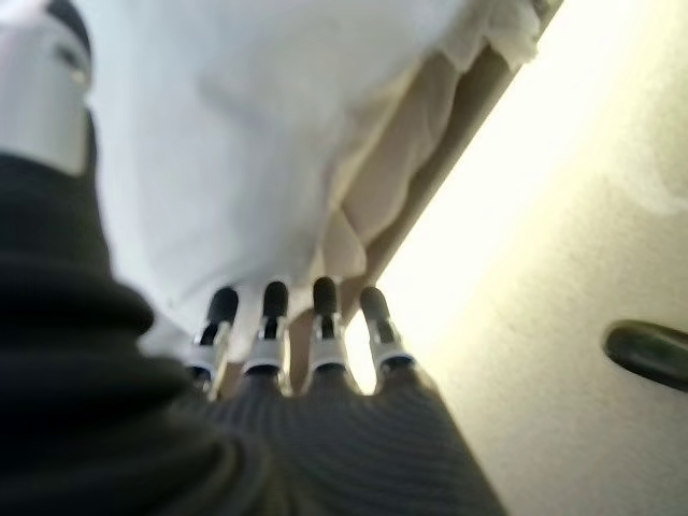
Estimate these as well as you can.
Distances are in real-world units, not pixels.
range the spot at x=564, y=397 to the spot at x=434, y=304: 17.3 centimeters.
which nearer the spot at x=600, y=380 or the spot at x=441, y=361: The spot at x=600, y=380.
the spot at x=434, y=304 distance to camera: 48.8 centimeters.
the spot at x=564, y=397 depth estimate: 40.5 centimeters.
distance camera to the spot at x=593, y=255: 40.9 centimeters.
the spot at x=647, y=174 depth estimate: 39.4 centimeters.
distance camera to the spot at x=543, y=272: 43.2 centimeters.
